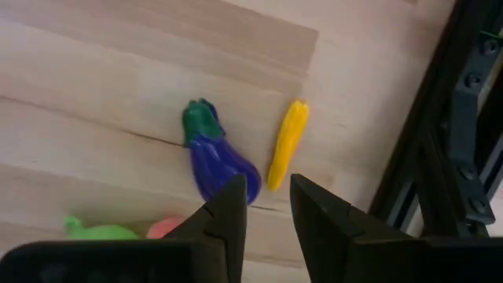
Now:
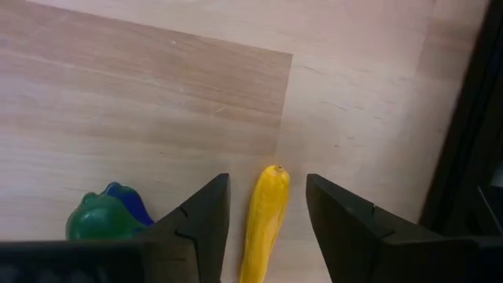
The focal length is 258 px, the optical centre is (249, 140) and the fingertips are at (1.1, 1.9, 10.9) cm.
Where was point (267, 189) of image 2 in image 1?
[294, 113]
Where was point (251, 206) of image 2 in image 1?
[283, 125]
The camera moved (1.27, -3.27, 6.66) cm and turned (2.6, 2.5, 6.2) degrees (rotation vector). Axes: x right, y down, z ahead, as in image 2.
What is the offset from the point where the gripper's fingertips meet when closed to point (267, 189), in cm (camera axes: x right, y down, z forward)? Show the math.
Match in image 1: (294, 113)
Lens distortion: small
Without the rotation = (294, 113) rotated by (-2.6, -2.5, -6.2) degrees = (280, 121)
Disparity in y = 121 - 189 = -68 px
Pixels from centre = 121 - 140 = -19 px
Depth = (focal length * move down - pixels from centre * move ahead) / disparity = (258 * (-3.27) - (-19) * 6.66) / (-68) = (-843.66 - (-126.54)) / (-68) = -717.12 / (-68) = 10.5 cm
Right of the camera = (x - centre x) * depth / focal length = (267 - 249) * 10.5 / 258 = 0.7 cm
Down from the camera = (y - centre y) * depth / focal length = (189 - 140) * 10.5 / 258 = 2.0 cm
From the fingertips = (right, down, depth) - fingertips = (0.7, 2.0, 10.5) - (1.1, 1.9, 10.9) = (-0.4, 0.1, -0.4) cm
Between the fingers? yes
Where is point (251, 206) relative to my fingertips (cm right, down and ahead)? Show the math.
Match in image 1: (283, 125)
Lens distortion: small
Without the rotation = (283, 125) rotated by (-2.6, -2.5, -6.2) degrees = (270, 134)
Disparity in y = 134 - 206 = -72 px
Pixels from centre = 134 - 140 = -6 px
Depth = (focal length * move down - pixels from centre * move ahead) / disparity = (258 * (-3.27) - (-6) * 6.66) / (-72) = (-843.66 - (-39.96)) / (-72) = -803.7 / (-72) = 11.2 cm
Right of the camera = (x - centre x) * depth / focal length = (251 - 249) * 11.2 / 258 = 0.1 cm
Down from the camera = (y - centre y) * depth / focal length = (206 - 140) * 11.2 / 258 = 2.9 cm
From the fingertips = (right, down, depth) - fingertips = (0.1, 2.9, 11.2) - (1.1, 1.9, 10.9) = (-1.0, 1.0, 0.3) cm
Between the fingers? maybe
